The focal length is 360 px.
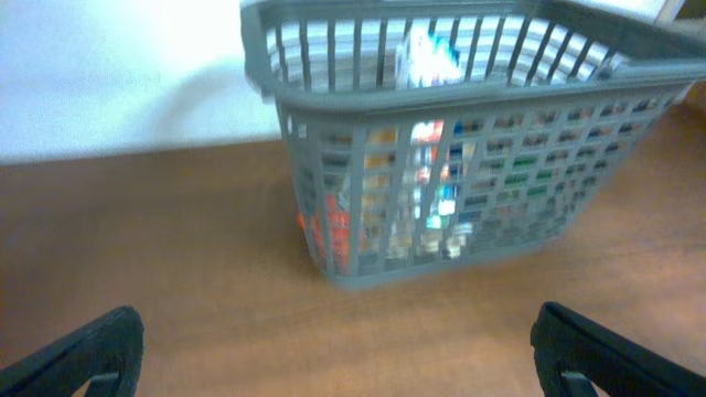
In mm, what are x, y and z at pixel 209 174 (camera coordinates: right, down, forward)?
(-246, -41, 607)

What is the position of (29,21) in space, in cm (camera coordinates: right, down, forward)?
(-46.1, -25.2, 50.5)

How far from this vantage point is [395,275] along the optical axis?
441 mm

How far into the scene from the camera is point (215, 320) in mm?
405

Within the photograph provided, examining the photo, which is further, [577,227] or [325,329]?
[577,227]

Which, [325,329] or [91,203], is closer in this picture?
[325,329]

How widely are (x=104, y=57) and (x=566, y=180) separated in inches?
26.43

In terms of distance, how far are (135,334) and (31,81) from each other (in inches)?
26.59

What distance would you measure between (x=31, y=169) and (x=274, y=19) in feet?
1.676

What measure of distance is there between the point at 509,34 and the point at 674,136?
0.538 meters

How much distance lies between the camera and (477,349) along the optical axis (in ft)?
1.289

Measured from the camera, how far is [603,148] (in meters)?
0.352

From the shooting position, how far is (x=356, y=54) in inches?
19.42

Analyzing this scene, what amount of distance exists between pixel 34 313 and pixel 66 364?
46.3cm

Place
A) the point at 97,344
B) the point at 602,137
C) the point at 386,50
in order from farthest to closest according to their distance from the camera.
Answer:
the point at 386,50, the point at 602,137, the point at 97,344

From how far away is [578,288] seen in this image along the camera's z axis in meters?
0.459

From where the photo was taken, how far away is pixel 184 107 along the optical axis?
2.079 feet

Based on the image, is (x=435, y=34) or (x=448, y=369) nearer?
(x=448, y=369)

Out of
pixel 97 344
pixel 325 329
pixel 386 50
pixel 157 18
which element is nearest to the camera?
pixel 97 344

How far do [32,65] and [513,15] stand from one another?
72.2 centimetres

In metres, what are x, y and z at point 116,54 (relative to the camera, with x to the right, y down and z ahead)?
(-0.372, -0.226, 0.555)

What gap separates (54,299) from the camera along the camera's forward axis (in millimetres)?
416

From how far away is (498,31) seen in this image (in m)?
0.525
